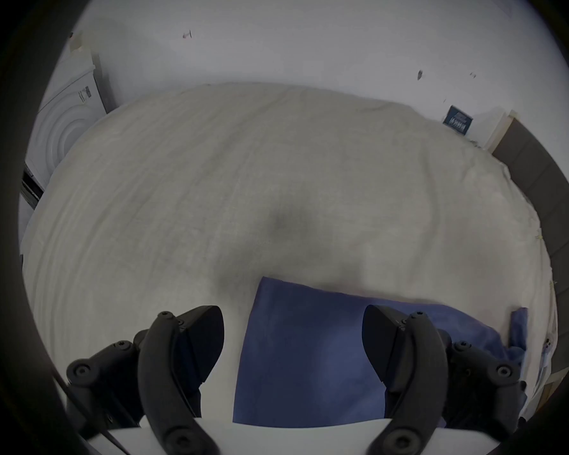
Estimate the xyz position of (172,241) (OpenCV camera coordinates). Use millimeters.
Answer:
(-125, 16, 178)

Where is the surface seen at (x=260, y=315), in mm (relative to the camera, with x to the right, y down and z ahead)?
(-22, 77, 145)

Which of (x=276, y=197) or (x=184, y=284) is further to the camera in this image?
(x=276, y=197)

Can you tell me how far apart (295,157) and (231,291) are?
20.7cm

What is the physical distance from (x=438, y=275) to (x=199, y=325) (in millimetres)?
253

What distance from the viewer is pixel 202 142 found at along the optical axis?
0.922 ft

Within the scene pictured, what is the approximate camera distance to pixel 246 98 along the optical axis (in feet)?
1.360

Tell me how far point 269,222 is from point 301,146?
16.0cm

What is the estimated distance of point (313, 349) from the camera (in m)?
0.131

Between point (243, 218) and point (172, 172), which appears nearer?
point (243, 218)

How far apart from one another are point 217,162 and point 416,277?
0.307 m

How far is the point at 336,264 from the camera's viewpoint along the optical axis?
174 mm

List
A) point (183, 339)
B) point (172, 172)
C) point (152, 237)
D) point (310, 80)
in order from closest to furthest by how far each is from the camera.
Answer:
point (183, 339) < point (152, 237) < point (172, 172) < point (310, 80)

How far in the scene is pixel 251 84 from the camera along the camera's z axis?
51.6 cm

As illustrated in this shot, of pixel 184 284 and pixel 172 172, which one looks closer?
pixel 184 284

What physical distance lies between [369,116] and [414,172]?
23.9cm

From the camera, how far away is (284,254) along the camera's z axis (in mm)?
178

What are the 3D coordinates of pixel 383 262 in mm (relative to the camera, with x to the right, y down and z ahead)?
(108, 39, 176)

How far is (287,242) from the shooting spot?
0.606 feet

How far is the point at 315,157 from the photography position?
0.265 meters

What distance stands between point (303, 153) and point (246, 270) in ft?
0.651

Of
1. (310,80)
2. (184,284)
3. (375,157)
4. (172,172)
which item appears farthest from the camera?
(310,80)

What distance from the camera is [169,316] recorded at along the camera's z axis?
0.071m
